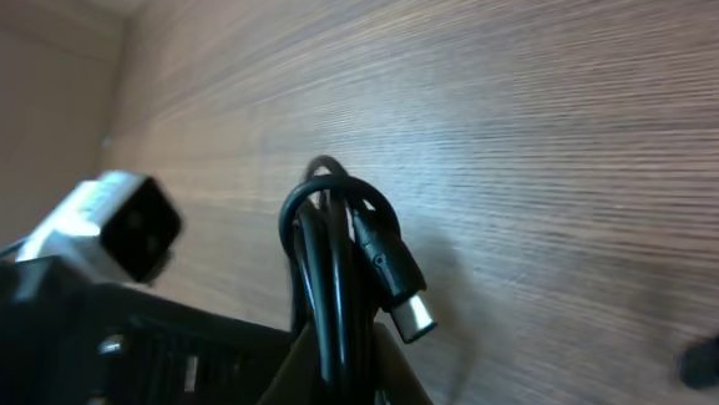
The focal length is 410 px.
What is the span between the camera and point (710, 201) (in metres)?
0.146

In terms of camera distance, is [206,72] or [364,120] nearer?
[364,120]

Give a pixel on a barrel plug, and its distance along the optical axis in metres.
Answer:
(393, 285), 0.093 metres

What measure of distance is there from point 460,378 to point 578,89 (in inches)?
5.83

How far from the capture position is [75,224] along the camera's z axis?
0.173 meters

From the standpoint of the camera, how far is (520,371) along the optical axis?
0.600 ft

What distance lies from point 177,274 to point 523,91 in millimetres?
407

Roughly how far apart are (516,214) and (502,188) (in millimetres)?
15

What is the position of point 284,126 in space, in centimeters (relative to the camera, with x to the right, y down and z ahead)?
(-6.5, -6.6, 34.6)

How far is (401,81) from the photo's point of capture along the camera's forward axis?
0.850 ft

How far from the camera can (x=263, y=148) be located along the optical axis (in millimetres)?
365

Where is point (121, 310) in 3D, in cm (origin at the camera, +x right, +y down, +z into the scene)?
(-8.4, 3.8, 14.0)

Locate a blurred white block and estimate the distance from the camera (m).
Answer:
(128, 224), 0.184 m

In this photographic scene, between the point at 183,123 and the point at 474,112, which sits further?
the point at 183,123

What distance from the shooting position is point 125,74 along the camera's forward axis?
2.549ft

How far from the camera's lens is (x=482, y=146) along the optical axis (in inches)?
8.35

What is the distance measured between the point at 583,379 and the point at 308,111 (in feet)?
0.831

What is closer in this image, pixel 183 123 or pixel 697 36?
pixel 697 36

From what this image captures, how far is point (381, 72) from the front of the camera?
27.3 cm
